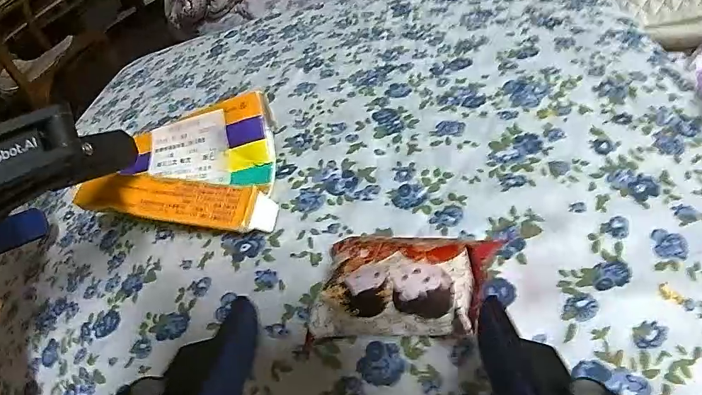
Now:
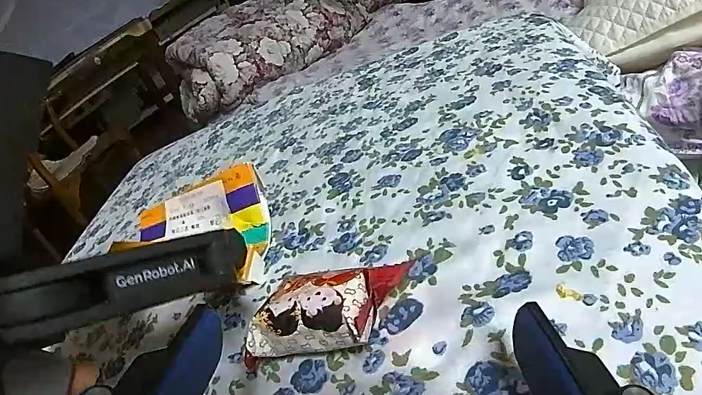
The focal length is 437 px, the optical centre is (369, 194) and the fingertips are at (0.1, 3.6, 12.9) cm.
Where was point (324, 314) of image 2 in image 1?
[427, 300]
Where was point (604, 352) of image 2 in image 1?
out of view
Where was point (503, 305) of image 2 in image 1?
[607, 300]
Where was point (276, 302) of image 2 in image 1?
[355, 275]
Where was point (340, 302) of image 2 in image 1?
[448, 286]
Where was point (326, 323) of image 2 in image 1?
[425, 310]
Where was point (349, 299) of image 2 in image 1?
[458, 283]
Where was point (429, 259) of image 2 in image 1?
[516, 232]
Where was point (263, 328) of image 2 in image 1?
[334, 306]
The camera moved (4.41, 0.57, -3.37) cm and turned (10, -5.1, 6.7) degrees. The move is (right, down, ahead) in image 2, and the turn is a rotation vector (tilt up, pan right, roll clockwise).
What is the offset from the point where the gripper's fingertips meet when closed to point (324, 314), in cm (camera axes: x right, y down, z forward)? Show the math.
Same point in image 1: (427, 300)
Lens distortion: small
Corrected for the turn = (427, 300) rotated by (-10, 5.1, -6.7) degrees = (490, 377)
Disparity in x = 490 - 324 = 166 px
Pixels from centre = 490 - 369 = 121 px
Depth = (focal length · move right - pixels from centre · move ahead) / disparity = (437 · 4.41 - 121 · (-3.37)) / 166 = (1927.17 - (-407.77)) / 166 = 2334.94 / 166 = 14.1 cm
Right of the camera = (x - centre x) · depth / focal length = (324 - 369) · 14.1 / 437 = -1.5 cm
Down from the camera = (y - centre y) · depth / focal length = (314 - 194) · 14.1 / 437 = 3.9 cm
From the fingertips = (right, down, depth) - fingertips = (-1.5, 3.9, 14.1) - (0.1, 3.6, 12.9) = (-1.6, 0.3, 1.2) cm
Would the fingertips close on that exact spot? maybe
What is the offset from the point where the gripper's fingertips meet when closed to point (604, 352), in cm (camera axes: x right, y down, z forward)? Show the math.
Same point in image 1: out of view, so can't triangulate
Depth ≈ 11.2 cm
Right of the camera ≈ 7.1 cm
Down from the camera ≈ 4.8 cm
From the fingertips = (right, down, depth) - fingertips = (7.1, 4.8, 11.2) - (0.1, 3.6, 12.9) = (7.0, 1.2, -1.7) cm
Would the fingertips close on that exact spot? no
